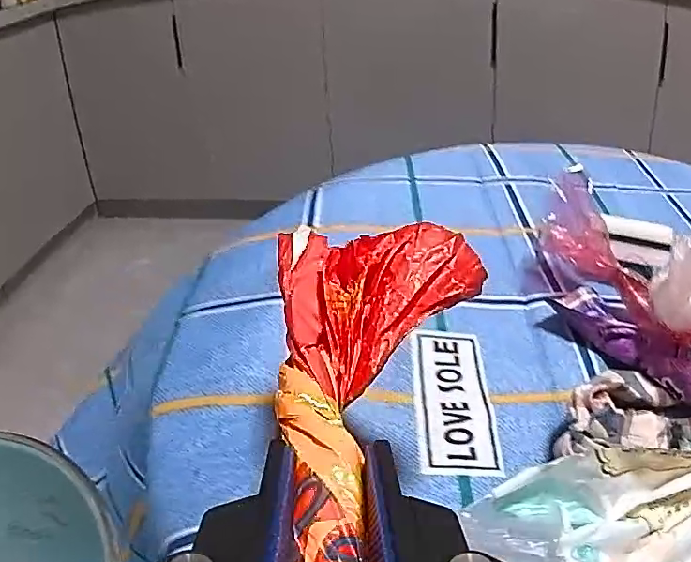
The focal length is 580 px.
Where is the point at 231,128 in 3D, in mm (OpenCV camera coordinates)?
(-321, -436, 1582)

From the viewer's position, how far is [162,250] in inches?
65.01

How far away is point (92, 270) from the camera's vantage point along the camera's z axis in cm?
157.9

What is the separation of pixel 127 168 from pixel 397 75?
0.89 m

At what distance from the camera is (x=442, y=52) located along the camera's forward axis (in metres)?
1.34

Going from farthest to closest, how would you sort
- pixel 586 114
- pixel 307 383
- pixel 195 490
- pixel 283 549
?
pixel 586 114 → pixel 195 490 → pixel 307 383 → pixel 283 549

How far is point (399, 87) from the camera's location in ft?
4.66

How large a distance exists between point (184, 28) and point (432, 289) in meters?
1.51

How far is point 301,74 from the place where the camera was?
4.762ft

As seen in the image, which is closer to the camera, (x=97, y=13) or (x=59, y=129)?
(x=97, y=13)

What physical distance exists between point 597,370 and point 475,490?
0.11 metres

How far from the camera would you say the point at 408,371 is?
291 millimetres

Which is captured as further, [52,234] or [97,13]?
[52,234]

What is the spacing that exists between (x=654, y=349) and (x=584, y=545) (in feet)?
0.48

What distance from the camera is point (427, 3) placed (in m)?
1.28

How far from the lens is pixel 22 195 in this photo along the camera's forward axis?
1448 mm

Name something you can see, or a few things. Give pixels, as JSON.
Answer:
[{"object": "clear plastic bag", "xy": [643, 508]}]

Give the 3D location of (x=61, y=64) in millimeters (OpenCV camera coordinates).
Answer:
(-857, -675, 1530)
